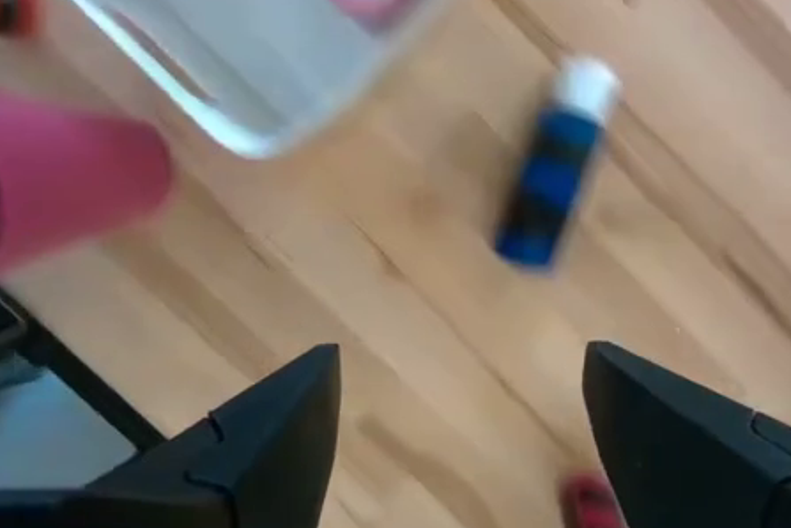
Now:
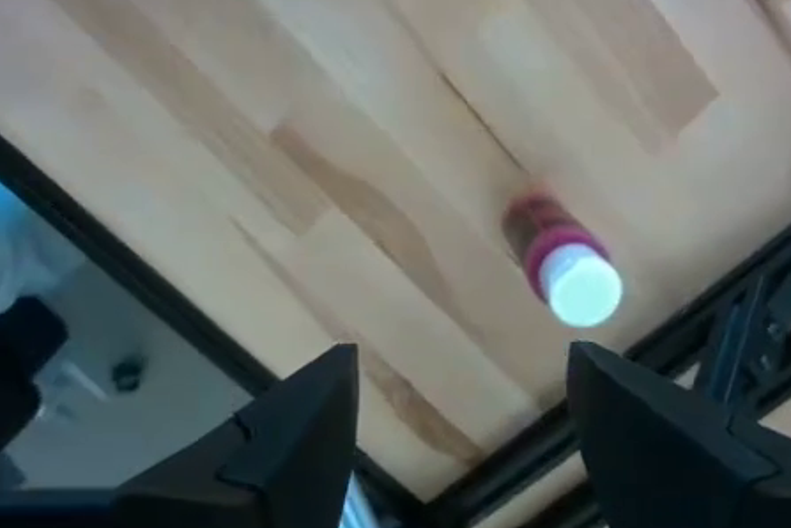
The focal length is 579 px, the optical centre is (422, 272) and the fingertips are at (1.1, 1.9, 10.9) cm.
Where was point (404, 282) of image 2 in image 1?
out of view
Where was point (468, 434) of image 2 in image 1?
out of view
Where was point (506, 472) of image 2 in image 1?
out of view
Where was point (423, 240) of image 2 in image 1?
[486, 504]
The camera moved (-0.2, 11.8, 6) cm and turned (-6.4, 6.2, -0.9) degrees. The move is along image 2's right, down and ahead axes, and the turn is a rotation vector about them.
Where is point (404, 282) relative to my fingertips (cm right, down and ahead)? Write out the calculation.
Same point in image 1: out of view, so can't triangulate
Estimated depth ≈ 31.3 cm
Right of the camera = (x − centre x) × depth ÷ focal length = (404 − 422) × 31.3 ÷ 579 = -1.0 cm
Down from the camera = (y − centre y) × depth ÷ focal length = (282 − 272) × 31.3 ÷ 579 = 0.5 cm
From the fingertips = (right, down, depth) − fingertips = (-1.0, 0.5, 31.3) − (1.1, 1.9, 10.9) = (-2.1, -1.4, 20.4) cm
Between the fingers? no
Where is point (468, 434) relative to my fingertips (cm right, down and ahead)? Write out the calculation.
Same point in image 1: out of view, so can't triangulate
Estimated depth ≈ 34.6 cm
Right of the camera = (x − centre x) × depth ÷ focal length = (468 − 422) × 34.6 ÷ 579 = 2.7 cm
Down from the camera = (y − centre y) × depth ÷ focal length = (434 − 272) × 34.6 ÷ 579 = 9.7 cm
From the fingertips = (right, down, depth) − fingertips = (2.7, 9.7, 34.6) − (1.1, 1.9, 10.9) = (1.6, 7.8, 23.7) cm
Between the fingers? no
